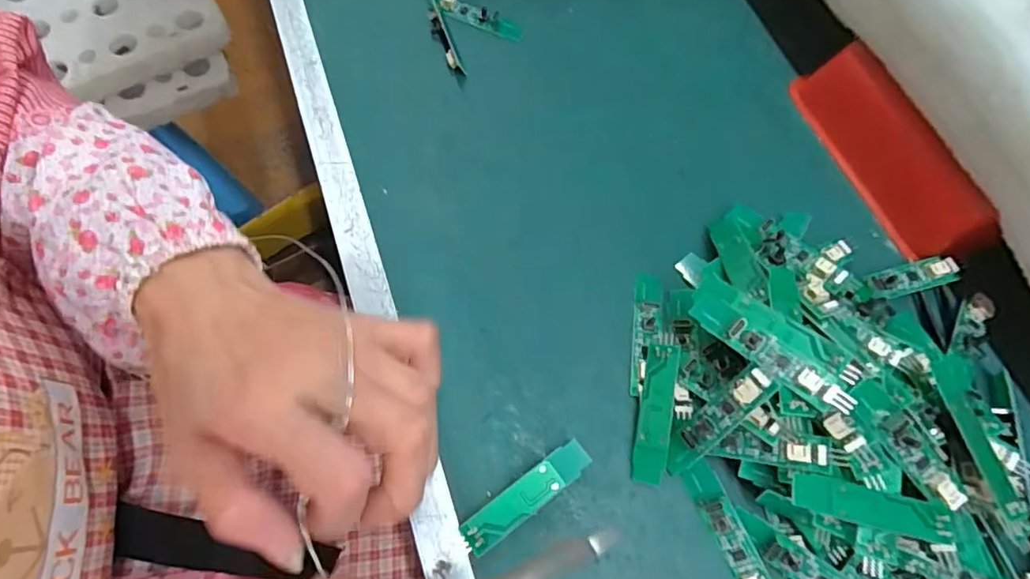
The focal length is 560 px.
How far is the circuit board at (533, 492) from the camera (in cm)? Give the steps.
Edges: (467, 544), (585, 451)
Real span ~ 6.5 cm
Apparent span = sqrt((585 - 467)**2 + (544 - 451)**2) = 150 px
Distance from the camera = focal length * real span / apparent span = 560 * 6.5 / 150 = 24.3 cm
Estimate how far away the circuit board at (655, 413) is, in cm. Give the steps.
Edges: (664, 343), (647, 485)
Real span ~ 6.6 cm
Apparent span = sqrt((664 - 647)**2 + (485 - 343)**2) = 143 px
Distance from the camera = focal length * real span / apparent span = 560 * 6.6 / 143 = 25.8 cm
